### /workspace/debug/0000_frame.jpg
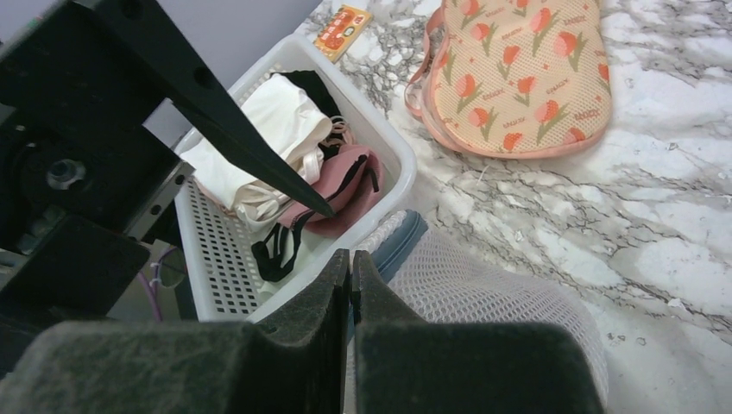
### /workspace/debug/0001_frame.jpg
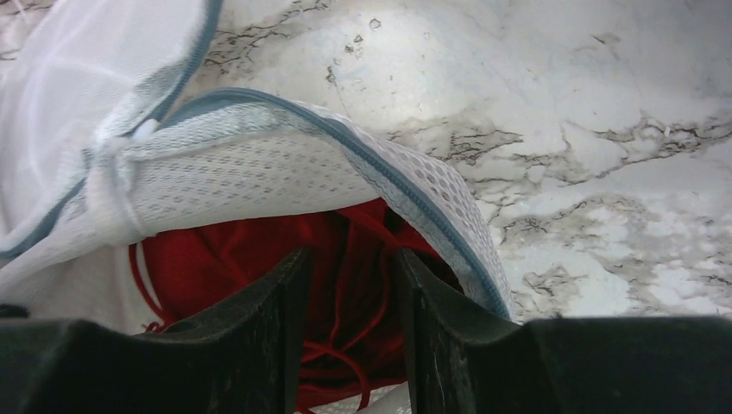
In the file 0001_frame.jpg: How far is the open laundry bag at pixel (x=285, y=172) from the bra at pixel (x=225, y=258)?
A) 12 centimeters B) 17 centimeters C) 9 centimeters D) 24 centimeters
C
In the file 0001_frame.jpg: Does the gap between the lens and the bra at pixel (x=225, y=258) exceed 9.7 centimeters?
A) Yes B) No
A
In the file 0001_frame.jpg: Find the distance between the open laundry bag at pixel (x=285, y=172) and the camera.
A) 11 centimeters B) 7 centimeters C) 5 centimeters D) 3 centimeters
A
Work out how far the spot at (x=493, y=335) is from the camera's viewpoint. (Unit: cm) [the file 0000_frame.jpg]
3 centimeters
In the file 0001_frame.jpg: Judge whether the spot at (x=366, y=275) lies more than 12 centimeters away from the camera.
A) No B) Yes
B
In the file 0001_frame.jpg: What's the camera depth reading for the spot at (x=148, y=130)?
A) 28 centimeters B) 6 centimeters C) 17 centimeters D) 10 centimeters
D
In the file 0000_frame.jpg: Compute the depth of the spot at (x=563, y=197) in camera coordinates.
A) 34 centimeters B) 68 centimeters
A
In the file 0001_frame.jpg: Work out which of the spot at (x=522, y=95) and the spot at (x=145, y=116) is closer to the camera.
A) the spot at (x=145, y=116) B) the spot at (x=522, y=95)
A
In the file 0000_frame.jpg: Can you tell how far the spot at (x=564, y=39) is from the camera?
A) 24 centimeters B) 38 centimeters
B
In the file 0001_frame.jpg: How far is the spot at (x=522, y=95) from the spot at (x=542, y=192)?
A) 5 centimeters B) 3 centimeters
A
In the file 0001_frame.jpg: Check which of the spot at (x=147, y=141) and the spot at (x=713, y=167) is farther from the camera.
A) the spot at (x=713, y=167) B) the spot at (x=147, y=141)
A
